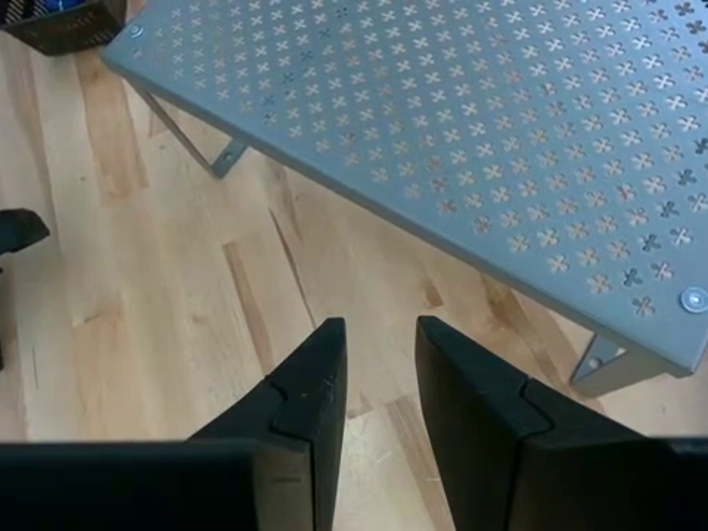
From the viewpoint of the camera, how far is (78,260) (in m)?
0.39

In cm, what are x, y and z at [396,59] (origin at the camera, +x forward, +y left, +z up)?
(23.3, -2.0, 10.0)

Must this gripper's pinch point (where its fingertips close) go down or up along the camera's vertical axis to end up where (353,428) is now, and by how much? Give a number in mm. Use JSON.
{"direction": "down", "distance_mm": 89}

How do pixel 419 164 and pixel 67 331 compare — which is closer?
pixel 419 164

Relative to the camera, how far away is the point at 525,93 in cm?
21.4

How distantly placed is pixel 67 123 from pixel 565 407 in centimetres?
50.9

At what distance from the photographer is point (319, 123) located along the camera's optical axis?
229 mm

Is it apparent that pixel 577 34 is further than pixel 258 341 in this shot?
No

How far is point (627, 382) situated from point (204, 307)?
10.92 inches

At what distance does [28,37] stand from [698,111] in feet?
1.77

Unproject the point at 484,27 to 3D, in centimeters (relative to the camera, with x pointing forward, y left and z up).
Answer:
(23.1, -6.3, 11.5)

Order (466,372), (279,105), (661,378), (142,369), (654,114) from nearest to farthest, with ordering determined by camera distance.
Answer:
1. (466,372)
2. (654,114)
3. (279,105)
4. (661,378)
5. (142,369)

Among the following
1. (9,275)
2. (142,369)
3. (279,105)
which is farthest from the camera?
(9,275)

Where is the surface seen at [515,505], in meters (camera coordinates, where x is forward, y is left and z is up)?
(0.063, -0.021, -0.031)

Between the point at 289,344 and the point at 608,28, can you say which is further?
the point at 289,344

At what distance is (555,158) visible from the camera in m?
0.20

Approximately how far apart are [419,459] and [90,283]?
288 millimetres

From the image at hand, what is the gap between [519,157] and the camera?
204 millimetres

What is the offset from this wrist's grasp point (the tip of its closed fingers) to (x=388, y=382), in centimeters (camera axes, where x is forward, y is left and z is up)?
(21.2, -1.5, -6.0)

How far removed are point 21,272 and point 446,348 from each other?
0.43m

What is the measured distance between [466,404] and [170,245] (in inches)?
13.76

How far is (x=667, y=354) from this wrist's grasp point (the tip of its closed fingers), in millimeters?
118

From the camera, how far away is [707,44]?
205 millimetres

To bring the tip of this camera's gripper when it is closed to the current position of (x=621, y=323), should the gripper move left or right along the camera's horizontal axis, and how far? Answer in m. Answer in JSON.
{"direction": "right", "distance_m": 0.089}

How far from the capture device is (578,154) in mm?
200

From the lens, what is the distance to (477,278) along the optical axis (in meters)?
0.33

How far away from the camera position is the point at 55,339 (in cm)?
37.3
